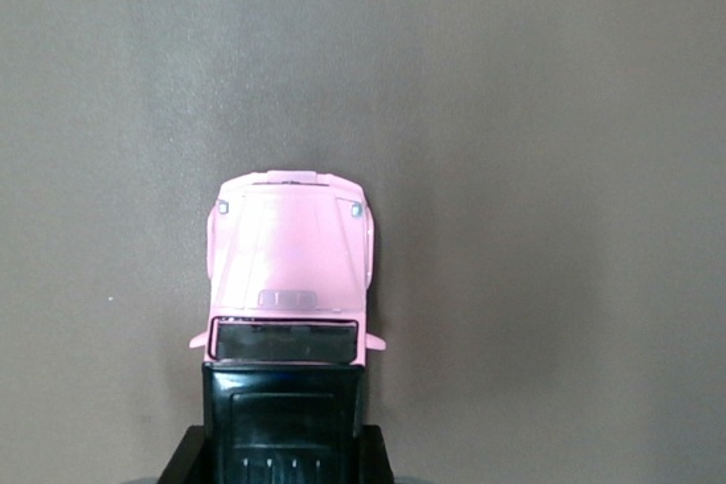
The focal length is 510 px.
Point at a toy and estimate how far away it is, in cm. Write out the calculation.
Position in the image: (291, 266)
Edges: (204, 369), (363, 369)
Span in the image = 363 - 204 = 159 px
Actual span: about 4.1 cm
Distance from the camera = focal length * actual span / span in the image = 510 * 4.1 / 159 = 13.2 cm
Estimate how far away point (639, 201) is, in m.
0.18
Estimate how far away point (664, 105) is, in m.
0.17
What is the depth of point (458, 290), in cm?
18.1
